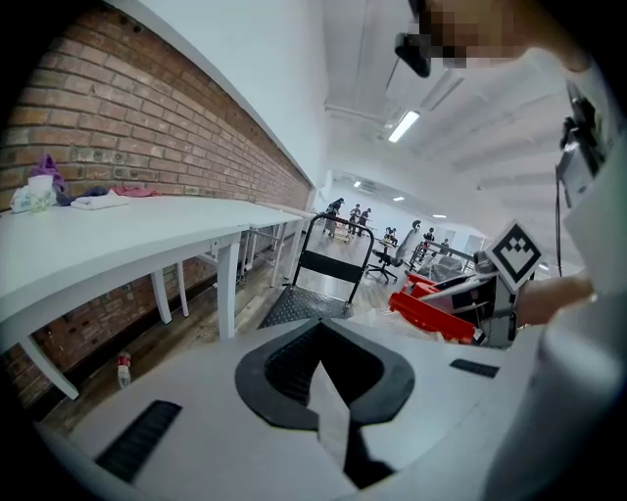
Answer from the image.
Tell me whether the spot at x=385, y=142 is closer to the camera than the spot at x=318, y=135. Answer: No
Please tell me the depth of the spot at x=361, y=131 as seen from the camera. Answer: 3.13 meters
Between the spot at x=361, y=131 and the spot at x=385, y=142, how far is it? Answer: 0.77 meters
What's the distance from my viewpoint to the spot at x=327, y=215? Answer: 1.10 meters
